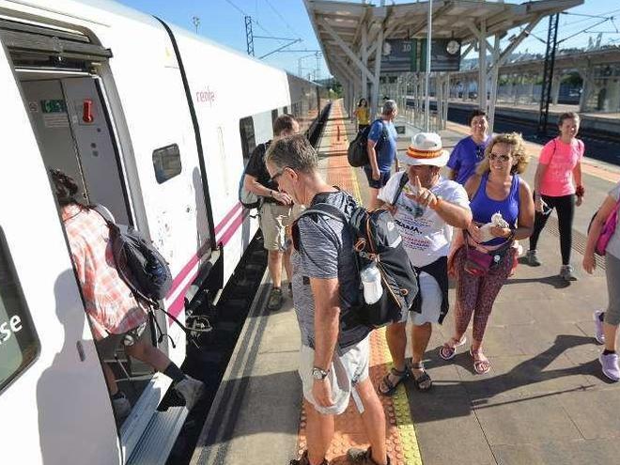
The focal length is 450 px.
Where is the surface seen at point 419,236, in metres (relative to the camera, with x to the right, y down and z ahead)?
(0.73, 0.03, 2.94)

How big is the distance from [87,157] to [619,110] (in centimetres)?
4632

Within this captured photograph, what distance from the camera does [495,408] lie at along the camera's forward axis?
10.2 ft

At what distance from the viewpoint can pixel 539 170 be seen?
478cm

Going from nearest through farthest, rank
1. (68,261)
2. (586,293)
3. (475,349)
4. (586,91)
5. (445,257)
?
(68,261) → (445,257) → (475,349) → (586,293) → (586,91)

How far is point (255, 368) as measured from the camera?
12.2 ft

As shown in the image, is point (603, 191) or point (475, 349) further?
point (603, 191)

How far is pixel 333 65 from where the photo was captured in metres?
35.6

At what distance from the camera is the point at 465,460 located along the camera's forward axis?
269 centimetres

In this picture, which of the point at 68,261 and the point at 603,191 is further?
the point at 603,191

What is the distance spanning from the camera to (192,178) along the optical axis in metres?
4.15

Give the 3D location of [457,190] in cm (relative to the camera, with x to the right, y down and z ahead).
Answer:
(94, -27, 279)

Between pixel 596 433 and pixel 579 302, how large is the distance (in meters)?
1.98

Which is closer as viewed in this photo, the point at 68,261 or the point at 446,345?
the point at 68,261

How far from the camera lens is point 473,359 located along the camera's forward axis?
3.57 meters

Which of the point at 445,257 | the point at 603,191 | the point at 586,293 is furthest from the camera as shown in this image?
the point at 603,191

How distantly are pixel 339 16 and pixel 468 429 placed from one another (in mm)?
13823

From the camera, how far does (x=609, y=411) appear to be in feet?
9.83

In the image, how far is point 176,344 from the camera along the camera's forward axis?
137 inches

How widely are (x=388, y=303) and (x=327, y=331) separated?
1.11 feet

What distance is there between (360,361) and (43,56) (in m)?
2.23

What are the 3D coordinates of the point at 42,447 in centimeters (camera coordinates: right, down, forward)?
(-106, 86, 189)

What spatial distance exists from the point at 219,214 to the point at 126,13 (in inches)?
81.6
